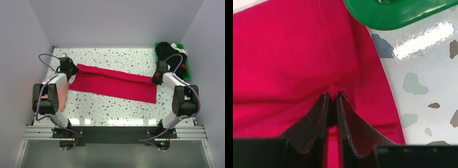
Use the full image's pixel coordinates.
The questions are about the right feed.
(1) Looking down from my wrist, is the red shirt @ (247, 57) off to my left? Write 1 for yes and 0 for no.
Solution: 1
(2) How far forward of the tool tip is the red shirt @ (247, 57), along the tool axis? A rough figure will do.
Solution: 4 cm
